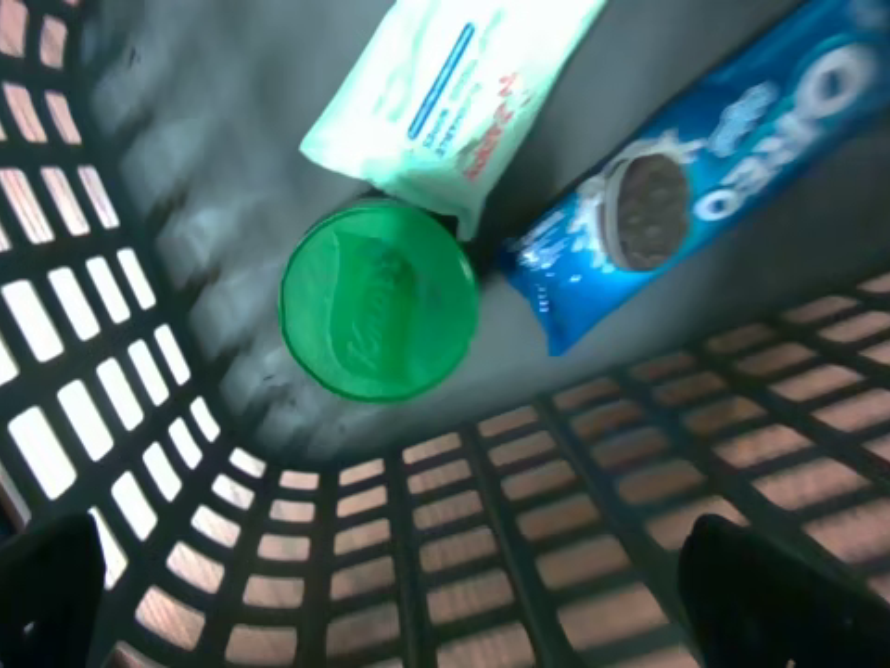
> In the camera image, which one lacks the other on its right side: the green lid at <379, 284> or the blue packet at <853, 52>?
the blue packet
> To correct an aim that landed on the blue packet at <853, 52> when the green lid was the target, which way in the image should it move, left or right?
left
